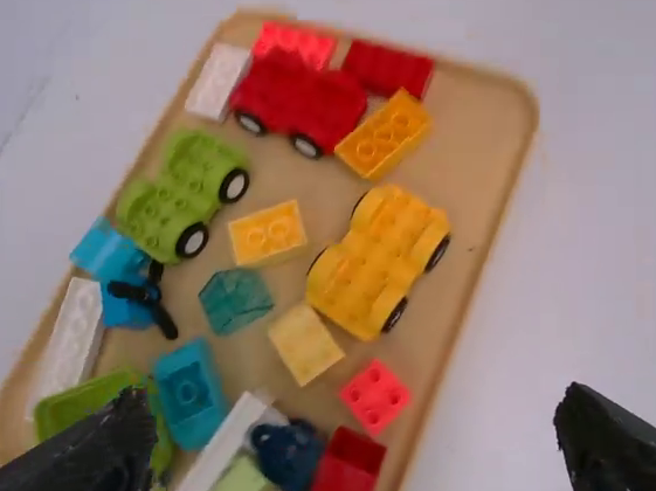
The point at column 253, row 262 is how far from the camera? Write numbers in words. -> Thirty centimetres
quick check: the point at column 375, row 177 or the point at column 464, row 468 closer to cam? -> The point at column 464, row 468
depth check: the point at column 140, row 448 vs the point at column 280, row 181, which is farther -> The point at column 280, row 181
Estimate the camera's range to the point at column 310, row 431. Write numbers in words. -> Twenty-seven centimetres
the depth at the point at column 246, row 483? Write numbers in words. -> Twenty-five centimetres
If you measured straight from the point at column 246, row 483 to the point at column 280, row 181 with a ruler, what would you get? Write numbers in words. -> Twenty centimetres
